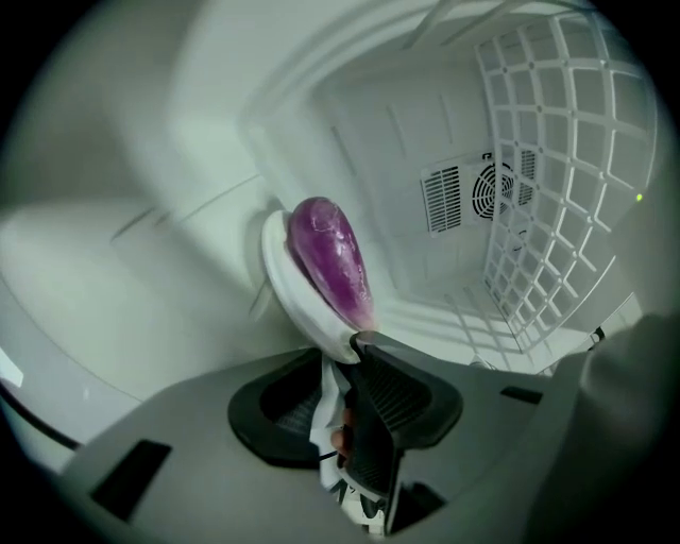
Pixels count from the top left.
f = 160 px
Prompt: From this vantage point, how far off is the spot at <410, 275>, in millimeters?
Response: Measured from the camera, the spot at <410, 275> is 270 millimeters away.

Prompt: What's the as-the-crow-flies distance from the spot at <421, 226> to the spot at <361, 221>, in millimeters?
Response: In the real scene, the spot at <421, 226> and the spot at <361, 221> are separated by 85 millimeters, point to point.

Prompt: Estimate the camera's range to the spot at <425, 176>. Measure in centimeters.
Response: The spot at <425, 176> is at a depth of 16.2 centimeters.

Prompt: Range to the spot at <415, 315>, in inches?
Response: In this image, the depth of the spot at <415, 315> is roughly 10.8 inches.

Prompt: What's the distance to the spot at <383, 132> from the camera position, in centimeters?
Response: In camera coordinates, the spot at <383, 132> has a depth of 13.3 centimeters.

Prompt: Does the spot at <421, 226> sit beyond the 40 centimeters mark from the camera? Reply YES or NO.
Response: NO

